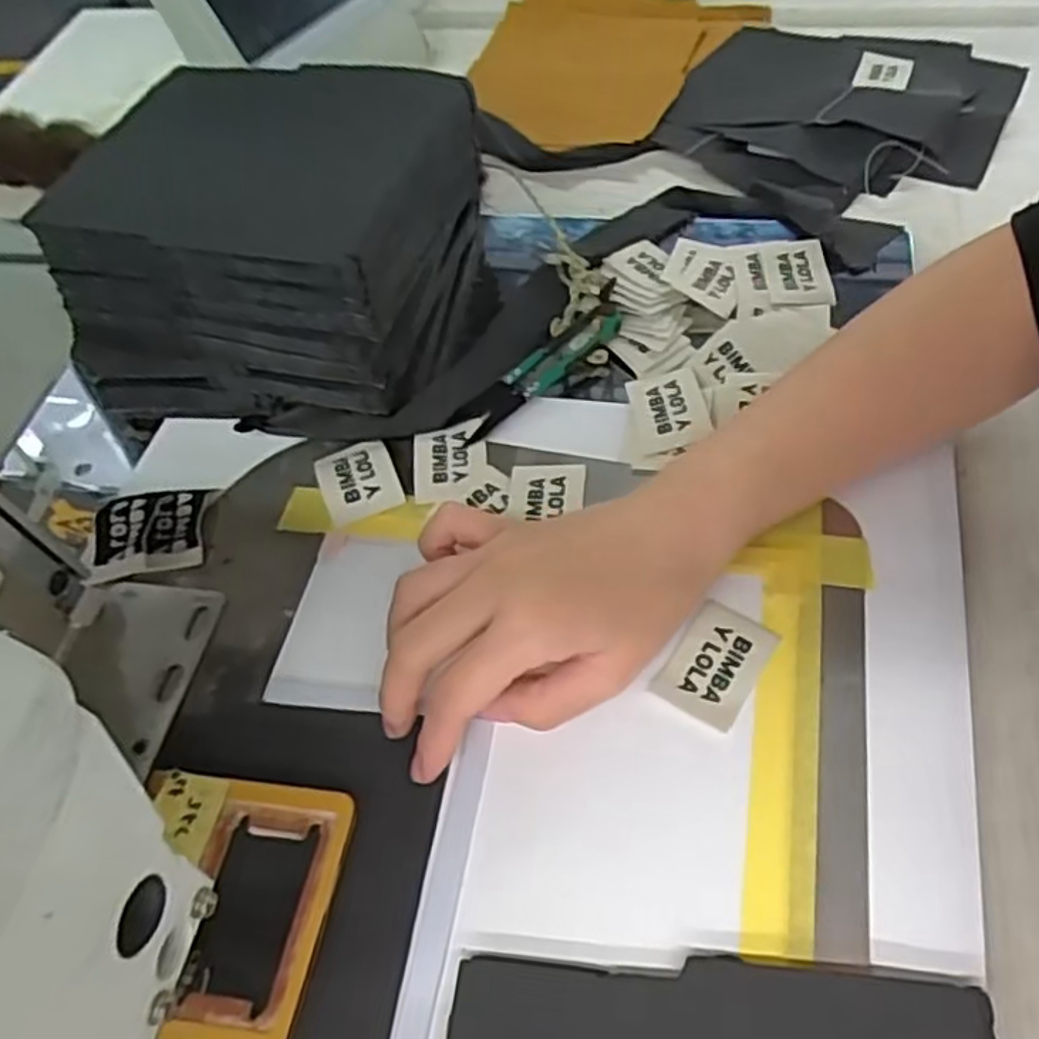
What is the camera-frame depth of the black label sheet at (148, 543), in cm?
39.4
